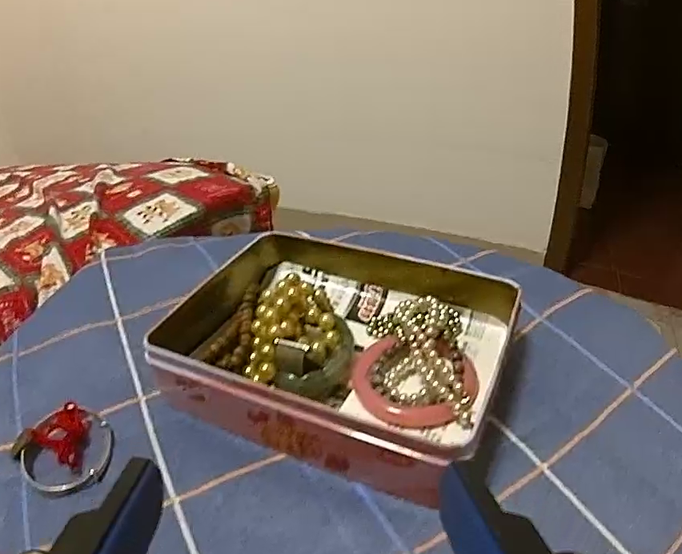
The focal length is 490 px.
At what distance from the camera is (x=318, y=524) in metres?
0.217

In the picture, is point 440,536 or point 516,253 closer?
point 440,536

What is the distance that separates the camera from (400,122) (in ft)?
4.520

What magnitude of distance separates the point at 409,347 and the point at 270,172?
1.399 m

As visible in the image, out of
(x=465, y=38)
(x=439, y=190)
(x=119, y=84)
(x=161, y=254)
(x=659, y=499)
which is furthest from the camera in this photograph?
(x=119, y=84)

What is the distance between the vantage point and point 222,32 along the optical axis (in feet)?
4.564

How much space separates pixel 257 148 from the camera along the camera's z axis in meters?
1.592

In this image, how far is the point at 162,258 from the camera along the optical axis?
0.422 meters

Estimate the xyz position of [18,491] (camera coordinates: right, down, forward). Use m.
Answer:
(-0.191, 0.123, 0.223)

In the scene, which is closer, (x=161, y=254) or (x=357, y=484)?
(x=357, y=484)

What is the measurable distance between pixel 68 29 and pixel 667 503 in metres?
2.129

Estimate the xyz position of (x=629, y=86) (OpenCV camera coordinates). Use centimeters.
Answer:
(161.7, -110.9, 225.2)

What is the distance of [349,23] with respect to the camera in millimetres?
1263

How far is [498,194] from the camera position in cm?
138.6

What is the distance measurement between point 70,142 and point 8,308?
5.966 feet

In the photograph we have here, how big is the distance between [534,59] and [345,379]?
1.179 m

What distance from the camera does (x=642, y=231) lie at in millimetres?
1786

